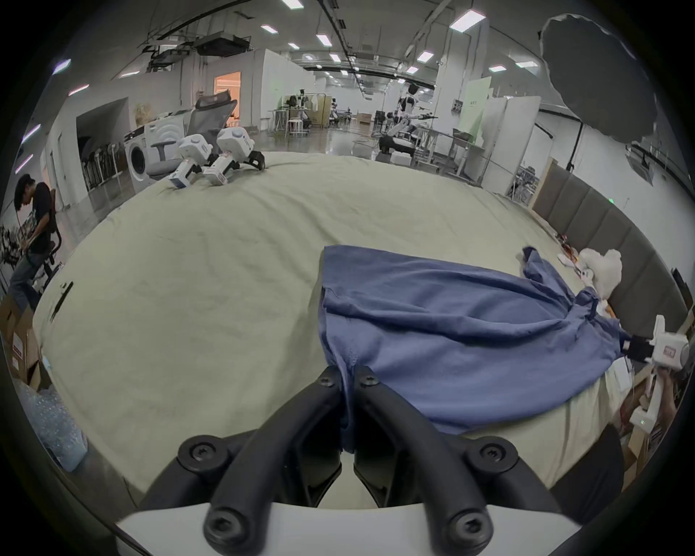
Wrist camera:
Range to the spot at [429, 156]?
A: 5.6 ft B: 10.9 ft
Answer: B
Camera-to-spot at [220, 360] range?
A: 4.5 ft B: 2.3 ft C: 0.6 ft D: 1.1 ft
Answer: C
Can you tell how far the spot at [501, 168] is from the camera?
A: 13.1 ft B: 7.1 ft
Answer: B
How far is it from the spot at [263, 150] over to the spot at [501, 168]?
A: 49.4 ft B: 6.7 ft C: 25.4 ft D: 13.0 ft
Answer: D
Say whether the spot at [259, 122] sits closer to the lens than the spot at [298, 402] does.
A: No B: Yes
Answer: A
Looking at this photo, what's the depth of the spot at [263, 150]?
A: 18.7 ft B: 10.2 ft
Answer: B
From this vantage point, how far off is the spot at [524, 342]?
A: 1.3 ft B: 0.7 ft C: 0.2 ft D: 0.3 ft
Answer: B
